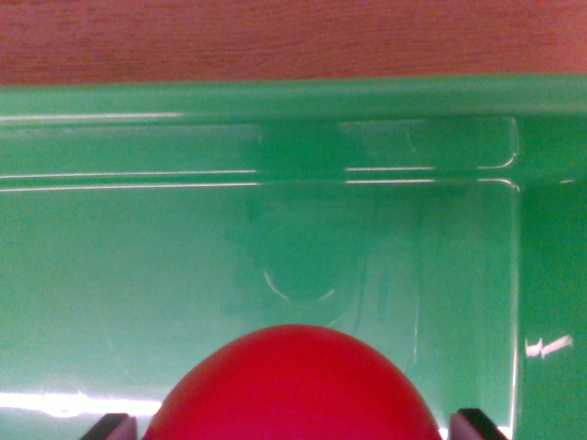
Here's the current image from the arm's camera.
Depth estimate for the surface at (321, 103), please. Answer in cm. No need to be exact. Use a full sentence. Seen from the camera, the surface at (321, 103) lies at a depth of 16 cm.
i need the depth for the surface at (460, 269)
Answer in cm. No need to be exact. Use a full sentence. By my estimate, the surface at (460, 269) is 30 cm from the camera.
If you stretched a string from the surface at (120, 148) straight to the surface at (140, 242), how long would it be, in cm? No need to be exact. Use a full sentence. The surface at (120, 148) and the surface at (140, 242) are 5 cm apart.
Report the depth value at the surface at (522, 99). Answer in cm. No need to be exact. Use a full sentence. Measured from the camera, the surface at (522, 99) is 16 cm away.
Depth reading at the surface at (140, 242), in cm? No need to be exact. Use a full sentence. The surface at (140, 242) lies at roughly 30 cm from the camera.
